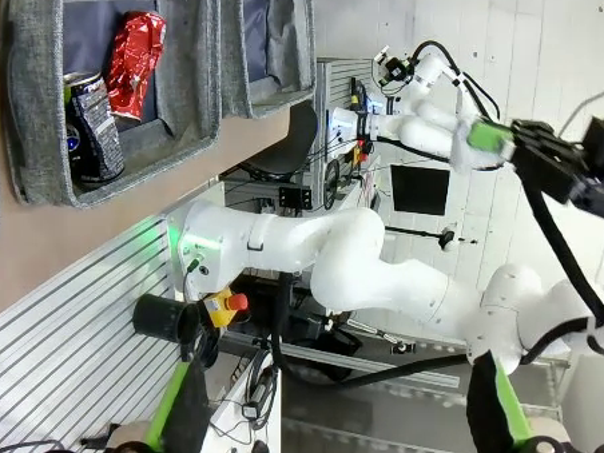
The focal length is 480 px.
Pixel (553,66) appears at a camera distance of 293 centimeters.
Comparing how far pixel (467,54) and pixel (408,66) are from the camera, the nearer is pixel (408,66).
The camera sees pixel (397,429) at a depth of 325 centimeters.
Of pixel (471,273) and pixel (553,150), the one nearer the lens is pixel (553,150).
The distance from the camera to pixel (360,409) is 347 centimeters.
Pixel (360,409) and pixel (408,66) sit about 264 centimeters from each other.
